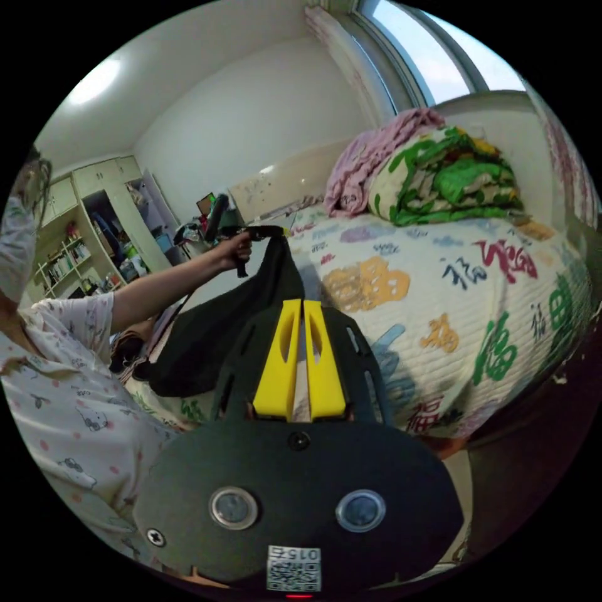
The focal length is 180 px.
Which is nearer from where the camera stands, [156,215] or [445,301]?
[445,301]

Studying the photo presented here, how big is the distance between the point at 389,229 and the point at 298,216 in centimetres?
144.7

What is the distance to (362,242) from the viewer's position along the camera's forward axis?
0.718 metres

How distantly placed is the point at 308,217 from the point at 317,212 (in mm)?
152

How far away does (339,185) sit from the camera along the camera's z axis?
3.818 ft

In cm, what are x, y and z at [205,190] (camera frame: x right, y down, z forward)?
(-205.9, -249.5, 299.9)

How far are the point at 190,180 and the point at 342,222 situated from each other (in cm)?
389.2

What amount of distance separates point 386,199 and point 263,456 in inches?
40.58

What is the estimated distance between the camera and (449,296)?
34.2 cm

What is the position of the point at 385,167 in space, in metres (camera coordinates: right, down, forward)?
(0.471, -0.782, 0.741)

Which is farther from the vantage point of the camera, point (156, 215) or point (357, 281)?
point (156, 215)

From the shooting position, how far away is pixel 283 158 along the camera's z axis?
8.379ft

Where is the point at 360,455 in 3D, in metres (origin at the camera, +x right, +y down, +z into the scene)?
(0.018, 0.045, 0.041)

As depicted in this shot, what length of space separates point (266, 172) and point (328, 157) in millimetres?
1181

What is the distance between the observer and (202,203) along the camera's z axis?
3.119 meters

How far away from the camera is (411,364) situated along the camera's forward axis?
29.9 cm

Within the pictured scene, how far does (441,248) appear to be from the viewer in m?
0.493

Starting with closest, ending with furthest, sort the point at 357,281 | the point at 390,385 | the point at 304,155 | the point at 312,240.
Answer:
1. the point at 390,385
2. the point at 357,281
3. the point at 312,240
4. the point at 304,155

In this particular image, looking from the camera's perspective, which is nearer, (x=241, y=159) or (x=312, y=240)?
(x=312, y=240)

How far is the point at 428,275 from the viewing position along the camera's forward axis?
0.421 metres

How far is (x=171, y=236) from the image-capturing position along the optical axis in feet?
12.019

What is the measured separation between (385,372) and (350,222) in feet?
3.174

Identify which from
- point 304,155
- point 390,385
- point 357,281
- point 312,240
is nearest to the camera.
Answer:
point 390,385
